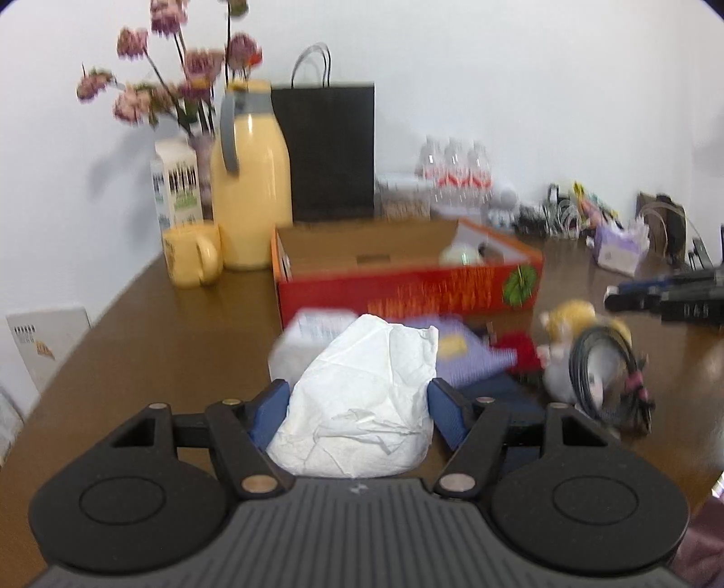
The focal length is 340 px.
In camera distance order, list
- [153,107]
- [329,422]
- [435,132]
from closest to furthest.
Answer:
[329,422], [153,107], [435,132]

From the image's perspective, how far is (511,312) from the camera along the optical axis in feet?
1.335

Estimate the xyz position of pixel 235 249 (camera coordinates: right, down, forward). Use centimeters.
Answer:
(-20.4, -8.7, 52.8)

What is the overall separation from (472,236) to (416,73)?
0.461 meters

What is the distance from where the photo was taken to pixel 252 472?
0.206 feet

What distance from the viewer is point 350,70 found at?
647 millimetres

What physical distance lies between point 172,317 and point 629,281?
81.0 centimetres

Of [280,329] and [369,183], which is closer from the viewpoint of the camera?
[280,329]

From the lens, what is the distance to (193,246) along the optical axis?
454 mm

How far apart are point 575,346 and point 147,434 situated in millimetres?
280

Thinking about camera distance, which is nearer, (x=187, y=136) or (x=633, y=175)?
(x=187, y=136)

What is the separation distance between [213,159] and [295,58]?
360 millimetres

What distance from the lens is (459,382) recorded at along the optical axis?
0.236 m

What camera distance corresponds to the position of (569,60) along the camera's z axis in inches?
26.92

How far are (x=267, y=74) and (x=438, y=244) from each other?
0.540 metres

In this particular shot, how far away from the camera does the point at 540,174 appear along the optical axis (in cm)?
83.7

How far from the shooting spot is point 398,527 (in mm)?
48

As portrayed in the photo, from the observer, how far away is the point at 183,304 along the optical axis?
0.423 meters

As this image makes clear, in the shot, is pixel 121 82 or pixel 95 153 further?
pixel 95 153

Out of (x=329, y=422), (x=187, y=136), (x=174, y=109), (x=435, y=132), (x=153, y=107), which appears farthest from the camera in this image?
(x=435, y=132)

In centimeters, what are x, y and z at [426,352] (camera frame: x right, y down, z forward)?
(3.1, 2.3, 15.5)

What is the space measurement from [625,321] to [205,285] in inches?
25.03

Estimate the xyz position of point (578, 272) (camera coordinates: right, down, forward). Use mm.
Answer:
(428, -58, 562)
